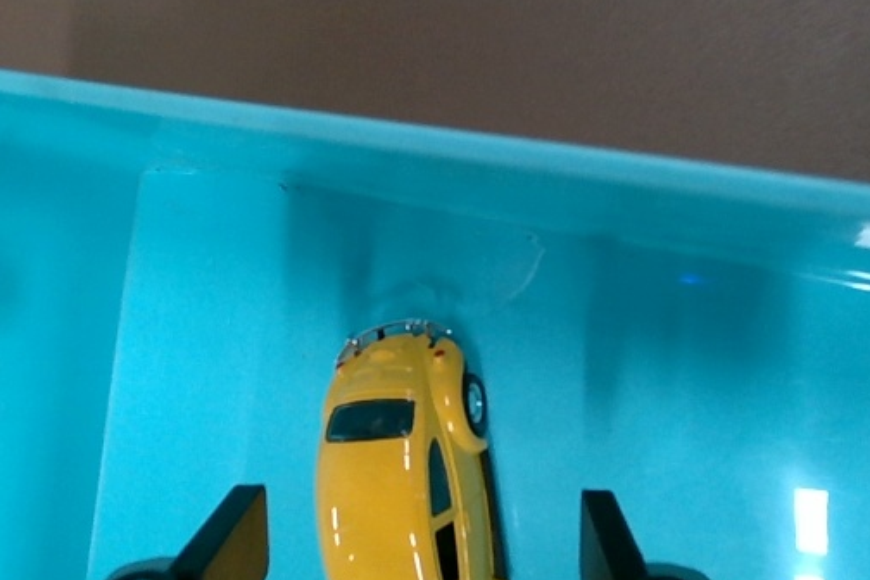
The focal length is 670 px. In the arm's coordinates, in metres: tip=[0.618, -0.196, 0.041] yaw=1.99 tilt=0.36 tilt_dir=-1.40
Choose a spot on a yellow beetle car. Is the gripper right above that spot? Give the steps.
Yellow beetle car: pixel (404, 484)
Going straight down, the gripper lands at: (463, 481)
Gap right in the picture ≈ -0.012 m
Gap up in the picture ≈ 0.002 m
Picture right, in the arm's axes = (cos(yaw), sin(yaw)) = (cos(1.99), sin(1.99)) = (-0.407, 0.913)
Picture up, in the arm's axes = (-sin(yaw), cos(yaw)) = (-0.913, -0.407)
Move = gap right × picture right + gap up × picture up = -0.012 × (-0.407, 0.913) + 0.002 × (-0.913, -0.407) = (0.003, -0.012) m
Target = tip + move = (0.618, -0.196) + (0.003, -0.012) = (0.621, -0.208) m
Length of the move = √(0.003² + (-0.012)²) = 0.012 m
Lined up (within 0.02 m)? 0.012 < 0.02, so yes
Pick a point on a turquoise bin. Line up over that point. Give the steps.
Turquoise bin: pixel (769, 356)
Going straight down, the gripper lands at: (463, 481)
Gap right in the picture ≈ 0.080 m
Gap up in the picture ≈ 0.034 m
Picture right, in the arm's axes = (cos(yaw), sin(yaw)) = (cos(1.99), sin(1.99)) = (-0.407, 0.913)
Picture up, in the arm's axes = (-sin(yaw), cos(yaw)) = (-0.913, -0.407)
Move = gap right × picture right + gap up × picture up = 0.080 × (-0.407, 0.913) + 0.034 × (-0.913, -0.407) = (-0.064, 0.059) m
Target = tip + move = (0.618, -0.196) + (-0.064, 0.059) = (0.554, -0.137) m
Length of the move = √((-0.064)² + 0.059²) = 0.087 m
Lined up to begin with (within 0.02 m)? 0.087 ≥ 0.02, so no
